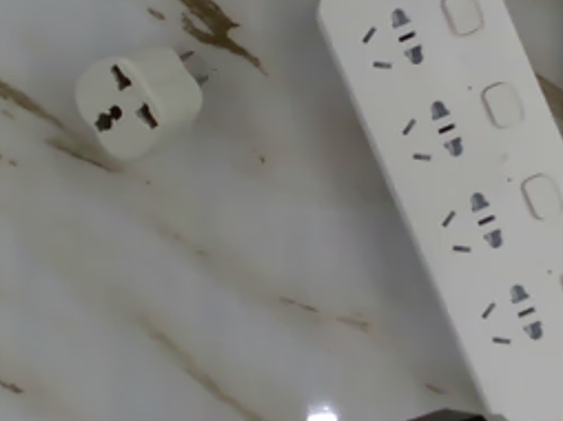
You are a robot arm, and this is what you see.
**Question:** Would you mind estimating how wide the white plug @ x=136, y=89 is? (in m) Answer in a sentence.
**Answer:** I'd say 0.045 metres.

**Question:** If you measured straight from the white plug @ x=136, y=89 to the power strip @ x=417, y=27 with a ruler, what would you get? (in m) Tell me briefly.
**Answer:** 0.119 metres or so.

